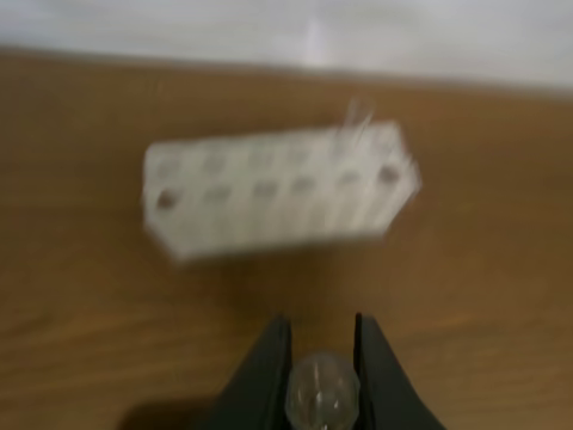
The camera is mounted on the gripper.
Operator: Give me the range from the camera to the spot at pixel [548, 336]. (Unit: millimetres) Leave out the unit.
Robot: 313
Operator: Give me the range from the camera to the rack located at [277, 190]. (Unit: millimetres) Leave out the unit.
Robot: 269
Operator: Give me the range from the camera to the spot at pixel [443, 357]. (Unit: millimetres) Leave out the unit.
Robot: 305
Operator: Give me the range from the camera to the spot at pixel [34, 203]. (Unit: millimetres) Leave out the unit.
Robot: 354
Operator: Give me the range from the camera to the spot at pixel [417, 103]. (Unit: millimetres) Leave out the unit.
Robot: 408
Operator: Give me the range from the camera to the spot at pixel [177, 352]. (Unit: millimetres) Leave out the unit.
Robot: 308
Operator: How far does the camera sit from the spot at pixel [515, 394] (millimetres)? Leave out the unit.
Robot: 294
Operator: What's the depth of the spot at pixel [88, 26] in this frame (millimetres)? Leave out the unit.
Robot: 390
